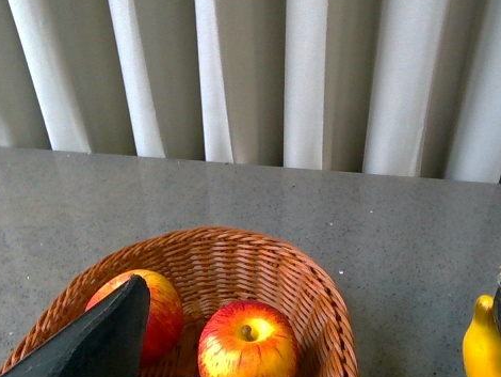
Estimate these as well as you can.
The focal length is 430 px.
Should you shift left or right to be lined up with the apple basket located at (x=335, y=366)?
Right, no doubt.
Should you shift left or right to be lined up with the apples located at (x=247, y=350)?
Left, no doubt.
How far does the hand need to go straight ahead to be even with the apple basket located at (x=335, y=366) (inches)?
4.5 inches more.
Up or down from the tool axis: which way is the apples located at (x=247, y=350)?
It's down.
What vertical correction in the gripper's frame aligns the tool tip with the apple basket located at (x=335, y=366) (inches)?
Move 6.7 inches down.
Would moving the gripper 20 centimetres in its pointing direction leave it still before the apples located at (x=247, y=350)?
no
